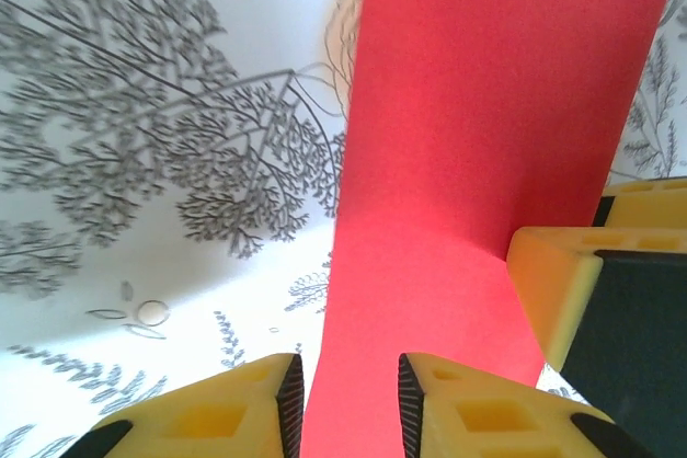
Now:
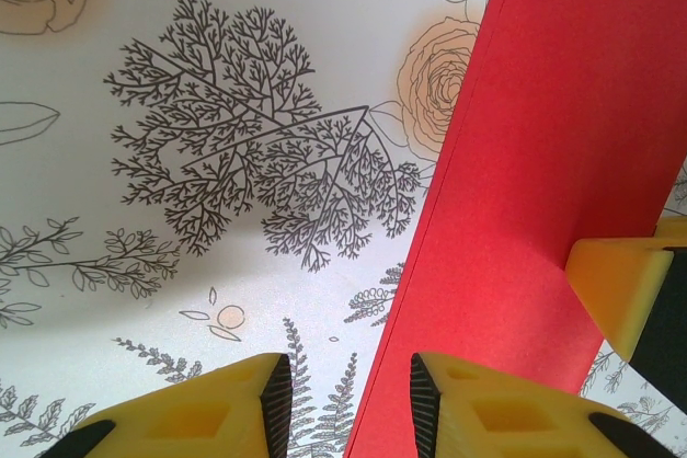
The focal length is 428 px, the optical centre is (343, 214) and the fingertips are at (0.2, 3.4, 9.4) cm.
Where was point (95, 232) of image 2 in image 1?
out of view
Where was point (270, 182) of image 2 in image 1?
[182, 160]
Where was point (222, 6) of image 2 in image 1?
out of view
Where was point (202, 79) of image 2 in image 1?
[84, 41]
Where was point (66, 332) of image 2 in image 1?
out of view
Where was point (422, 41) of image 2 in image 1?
out of view
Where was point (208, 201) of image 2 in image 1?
[109, 184]
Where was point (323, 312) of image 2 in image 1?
[259, 302]
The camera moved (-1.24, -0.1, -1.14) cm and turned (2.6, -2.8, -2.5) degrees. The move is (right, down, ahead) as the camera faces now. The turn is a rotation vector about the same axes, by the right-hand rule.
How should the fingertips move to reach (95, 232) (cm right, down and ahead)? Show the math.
Match in image 1: out of view, so can't triangulate
Estimated depth ~ 9.7 cm
Right of the camera = (x - centre x) * depth / focal length = (95 - 343) * 9.7 / 428 = -5.6 cm
Down from the camera = (y - centre y) * depth / focal length = (232 - 214) * 9.7 / 428 = 0.4 cm
Offset = (right, down, depth) - fingertips = (-5.6, 0.4, 9.7) - (0.2, 3.4, 9.4) = (-5.8, -3.0, 0.3) cm
Between the fingers? no
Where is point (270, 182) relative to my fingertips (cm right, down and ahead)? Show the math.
Match in image 1: (182, 160)
Lens distortion: small
Corrected for the turn = (182, 160) rotated by (-2.6, 2.8, 2.5) degrees = (208, 174)
Shift in x = 208 - 270 = -62 px
Pixels from centre = 208 - 343 = -135 px
Depth = (focal length * move right - pixels from centre * move ahead) / shift = (428 * (-1.24) - (-135) * (-1.14)) / (-62) = (-530.72 - 153.9) / (-62) = -684.62 / (-62) = 11.0 cm
Right of the camera = (x - centre x) * depth / focal length = (270 - 343) * 11.0 / 428 = -1.9 cm
Down from the camera = (y - centre y) * depth / focal length = (182 - 214) * 11.0 / 428 = -0.8 cm
Offset = (right, down, depth) - fingertips = (-1.9, -0.8, 11.0) - (0.2, 3.4, 9.4) = (-2.1, -4.2, 1.6) cm
Between the fingers? no
